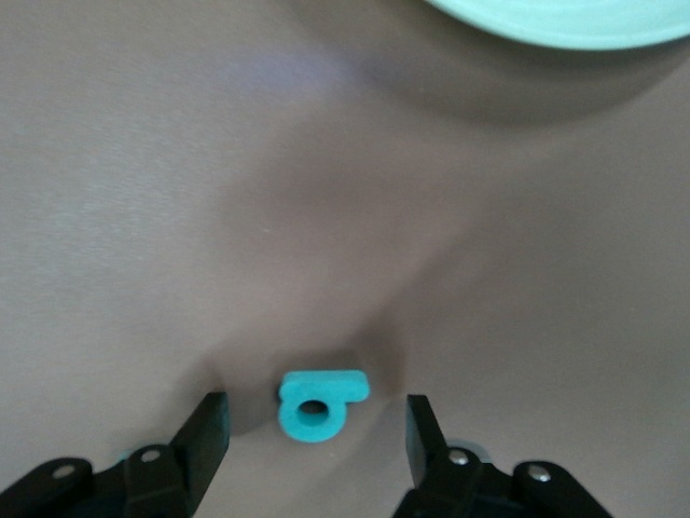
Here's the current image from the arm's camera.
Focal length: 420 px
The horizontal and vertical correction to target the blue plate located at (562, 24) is 7.5 centimetres right and 13.4 centimetres up.
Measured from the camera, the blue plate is 12.4 centimetres away.
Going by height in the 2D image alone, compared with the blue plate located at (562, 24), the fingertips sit lower.
